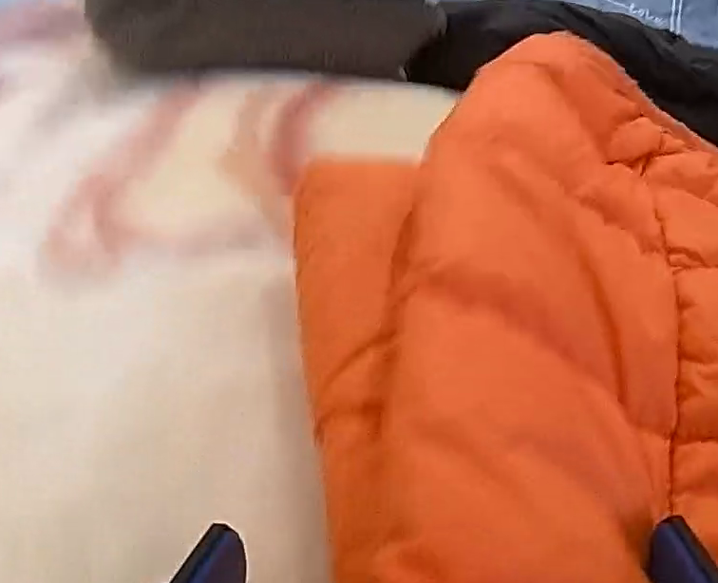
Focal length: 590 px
<question>What is the distance between the camera and the point at (x=250, y=507)? Answer in a sentence.</question>
<answer>The depth of the point at (x=250, y=507) is 11.8 cm.</answer>
<question>Which is farther away in this picture, the point at (x=231, y=135) or the point at (x=237, y=456)? Answer in a sentence.</question>
<answer>Of the point at (x=231, y=135) and the point at (x=237, y=456), the more remote from the camera is the point at (x=231, y=135).</answer>
<question>I'm checking: the point at (x=202, y=248) further than 13 cm from the camera?</question>
<answer>Yes.</answer>
<question>The point at (x=3, y=156) from the point at (x=202, y=248), distance? Answer in a sentence.</question>
<answer>distance from the point at (x=3, y=156) to the point at (x=202, y=248) is roughly 16.6 cm</answer>
<question>The point at (x=3, y=156) — depth? Answer in a sentence.</question>
<answer>Measured from the camera, the point at (x=3, y=156) is 25.8 cm away.</answer>
